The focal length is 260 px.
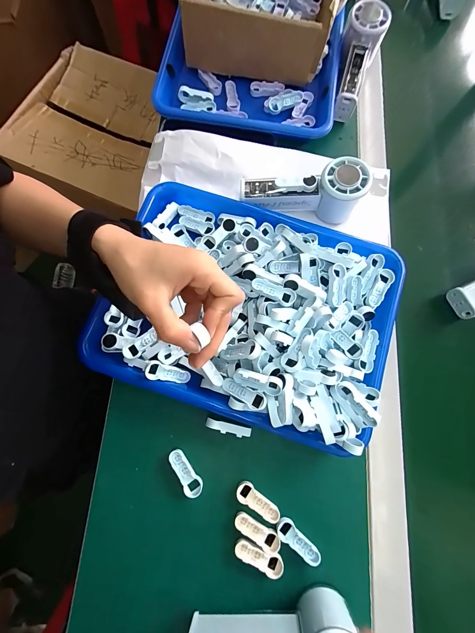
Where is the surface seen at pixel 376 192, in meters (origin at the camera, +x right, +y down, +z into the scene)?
(0.195, -0.174, 0.372)

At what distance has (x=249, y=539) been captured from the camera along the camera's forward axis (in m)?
0.270

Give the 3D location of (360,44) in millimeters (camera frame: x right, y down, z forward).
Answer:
(180, -397, 387)

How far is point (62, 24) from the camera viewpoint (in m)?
1.021

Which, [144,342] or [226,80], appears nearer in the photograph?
[144,342]

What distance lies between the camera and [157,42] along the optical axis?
34.70 inches

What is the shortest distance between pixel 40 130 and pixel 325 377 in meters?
0.829

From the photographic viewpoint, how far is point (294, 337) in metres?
0.280

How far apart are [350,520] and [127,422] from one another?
257 millimetres

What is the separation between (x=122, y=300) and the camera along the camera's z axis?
0.864ft

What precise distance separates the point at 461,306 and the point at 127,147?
73.2cm

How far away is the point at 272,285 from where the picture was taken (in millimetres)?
295

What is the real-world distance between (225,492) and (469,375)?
2.390 feet

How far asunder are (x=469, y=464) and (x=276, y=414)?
2.384 feet

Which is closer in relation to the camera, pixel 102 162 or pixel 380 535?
pixel 380 535

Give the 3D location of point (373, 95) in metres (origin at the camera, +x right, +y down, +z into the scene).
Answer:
(0.328, -0.531, 0.637)

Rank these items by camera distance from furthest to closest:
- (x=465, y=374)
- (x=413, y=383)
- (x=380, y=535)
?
(x=413, y=383) > (x=465, y=374) > (x=380, y=535)

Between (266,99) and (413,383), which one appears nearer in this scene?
(266,99)

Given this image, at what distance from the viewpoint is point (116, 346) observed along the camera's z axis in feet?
0.978

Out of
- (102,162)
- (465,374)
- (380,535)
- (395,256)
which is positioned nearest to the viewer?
(380,535)

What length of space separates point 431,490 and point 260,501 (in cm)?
66.9

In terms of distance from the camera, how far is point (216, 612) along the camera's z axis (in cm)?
25.6

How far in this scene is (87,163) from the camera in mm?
613
